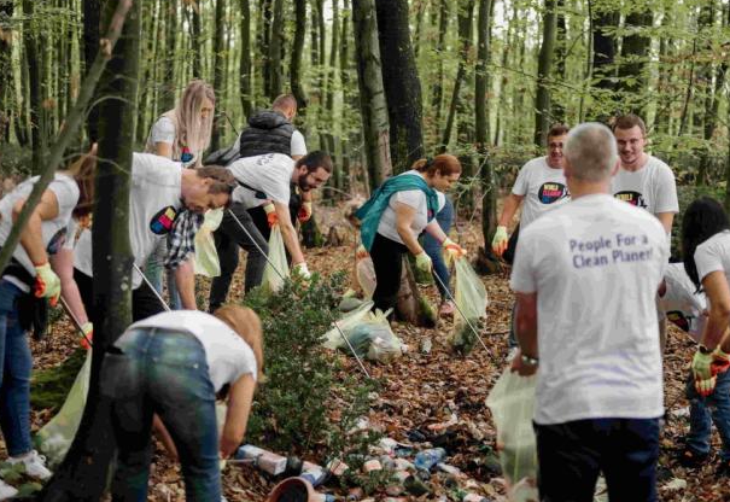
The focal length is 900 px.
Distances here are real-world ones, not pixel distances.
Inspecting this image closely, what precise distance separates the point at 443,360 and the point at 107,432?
15.1ft

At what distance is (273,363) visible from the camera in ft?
18.5

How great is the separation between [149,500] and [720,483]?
132 inches

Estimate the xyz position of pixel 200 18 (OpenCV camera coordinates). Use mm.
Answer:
(-4438, -6288, 24402)

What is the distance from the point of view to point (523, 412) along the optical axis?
4.28 m

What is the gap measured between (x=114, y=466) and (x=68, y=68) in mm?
16079

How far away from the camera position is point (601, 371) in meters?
3.06

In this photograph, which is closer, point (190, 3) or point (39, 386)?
point (190, 3)

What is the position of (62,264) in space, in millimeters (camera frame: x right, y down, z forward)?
(-1515, 69, 4551)

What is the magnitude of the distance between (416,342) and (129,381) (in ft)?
18.0

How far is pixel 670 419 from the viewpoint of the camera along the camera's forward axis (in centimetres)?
678

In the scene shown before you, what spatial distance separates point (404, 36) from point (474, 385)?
4004mm

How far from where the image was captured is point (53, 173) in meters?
3.21

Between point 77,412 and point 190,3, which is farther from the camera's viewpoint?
point 77,412

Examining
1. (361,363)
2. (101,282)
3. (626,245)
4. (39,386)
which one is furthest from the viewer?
(361,363)

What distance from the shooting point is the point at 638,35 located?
38.4ft

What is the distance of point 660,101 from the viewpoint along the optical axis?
39.6 feet

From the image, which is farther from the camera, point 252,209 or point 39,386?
point 252,209

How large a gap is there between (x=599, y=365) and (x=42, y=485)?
266cm

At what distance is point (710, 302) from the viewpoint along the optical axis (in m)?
4.19

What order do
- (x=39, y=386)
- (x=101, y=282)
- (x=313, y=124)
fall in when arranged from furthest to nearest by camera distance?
(x=313, y=124) → (x=39, y=386) → (x=101, y=282)

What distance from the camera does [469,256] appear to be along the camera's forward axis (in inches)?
538

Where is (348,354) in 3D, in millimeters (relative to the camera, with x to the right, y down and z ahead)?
(-144, 885, 7748)
